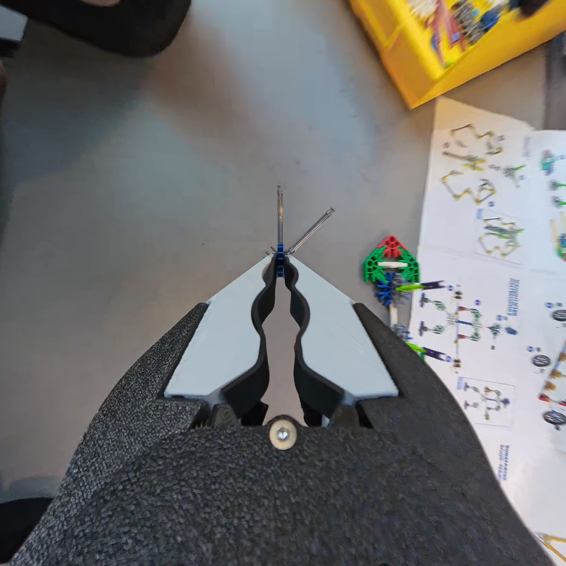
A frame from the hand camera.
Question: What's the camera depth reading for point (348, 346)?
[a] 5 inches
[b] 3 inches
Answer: [b] 3 inches

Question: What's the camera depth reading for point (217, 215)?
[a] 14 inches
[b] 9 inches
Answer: [b] 9 inches

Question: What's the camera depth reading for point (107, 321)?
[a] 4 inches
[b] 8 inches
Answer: [b] 8 inches

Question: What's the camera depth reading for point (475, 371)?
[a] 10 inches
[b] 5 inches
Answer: [a] 10 inches

